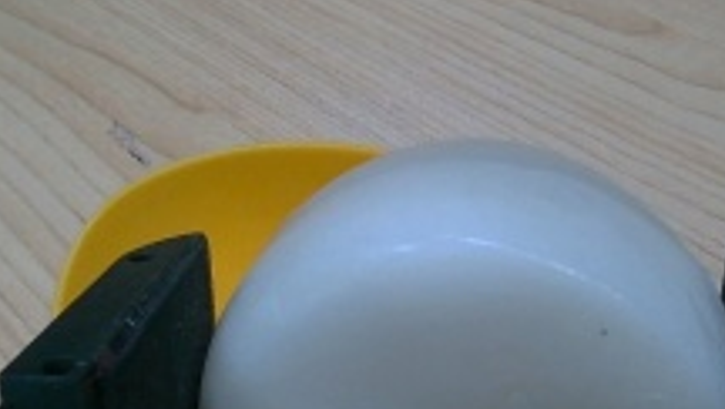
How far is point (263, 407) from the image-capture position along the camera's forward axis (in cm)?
7.8

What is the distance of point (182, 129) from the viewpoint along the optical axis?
20.1cm

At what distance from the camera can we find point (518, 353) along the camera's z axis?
0.071 m

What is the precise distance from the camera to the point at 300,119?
0.199 m

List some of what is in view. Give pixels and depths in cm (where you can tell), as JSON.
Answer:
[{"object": "white bowl", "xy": [474, 397], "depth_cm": 7.2}, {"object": "yellow bowl", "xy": [182, 209]}]

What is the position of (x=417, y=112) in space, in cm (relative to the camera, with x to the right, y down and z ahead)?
(1.5, -2.4, 19.5)

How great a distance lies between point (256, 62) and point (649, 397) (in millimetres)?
163

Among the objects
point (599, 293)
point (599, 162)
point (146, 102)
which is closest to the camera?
point (599, 293)

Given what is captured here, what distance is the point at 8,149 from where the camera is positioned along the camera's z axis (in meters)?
0.205

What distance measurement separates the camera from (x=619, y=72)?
194 mm

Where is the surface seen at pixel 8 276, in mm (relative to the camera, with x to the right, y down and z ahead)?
(-87, 18, 184)

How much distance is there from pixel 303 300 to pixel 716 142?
143mm

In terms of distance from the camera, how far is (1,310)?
0.179 meters

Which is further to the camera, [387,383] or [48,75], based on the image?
[48,75]

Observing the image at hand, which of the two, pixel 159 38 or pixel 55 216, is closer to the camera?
pixel 55 216

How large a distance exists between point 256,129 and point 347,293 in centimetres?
13.1

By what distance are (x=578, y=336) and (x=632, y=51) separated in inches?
5.84

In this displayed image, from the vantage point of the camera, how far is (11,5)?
0.772ft
